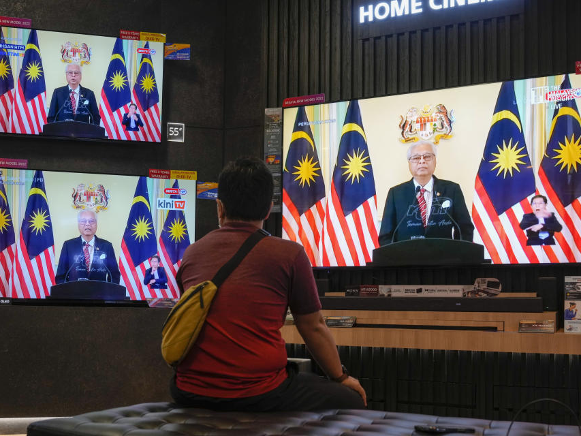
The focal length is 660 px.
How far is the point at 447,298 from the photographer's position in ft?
13.3

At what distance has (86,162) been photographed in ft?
16.6

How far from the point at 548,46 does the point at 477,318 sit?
183cm

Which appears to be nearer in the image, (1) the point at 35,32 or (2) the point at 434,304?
(2) the point at 434,304

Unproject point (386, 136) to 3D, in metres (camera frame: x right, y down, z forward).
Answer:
(0.67, -0.57, 4.61)

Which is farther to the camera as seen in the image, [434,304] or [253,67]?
[253,67]

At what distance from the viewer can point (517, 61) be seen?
435cm

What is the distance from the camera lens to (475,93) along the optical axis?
4354mm

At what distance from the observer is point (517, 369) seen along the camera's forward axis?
13.4ft

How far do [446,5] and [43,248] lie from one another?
336cm

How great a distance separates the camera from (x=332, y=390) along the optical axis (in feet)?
7.42

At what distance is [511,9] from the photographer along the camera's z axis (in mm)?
4376

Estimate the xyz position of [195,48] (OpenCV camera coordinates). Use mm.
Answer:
(-780, -1390, 5361)

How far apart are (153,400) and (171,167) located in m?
1.80

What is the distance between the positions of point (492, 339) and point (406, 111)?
5.46 ft

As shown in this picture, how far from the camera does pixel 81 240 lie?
4854 millimetres

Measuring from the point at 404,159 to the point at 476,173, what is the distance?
0.50 m

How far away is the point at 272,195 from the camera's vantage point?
235cm

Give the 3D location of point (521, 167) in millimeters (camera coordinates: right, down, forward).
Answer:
(1462, -322, 4181)

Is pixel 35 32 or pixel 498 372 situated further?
pixel 35 32

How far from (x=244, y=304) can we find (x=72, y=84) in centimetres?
346
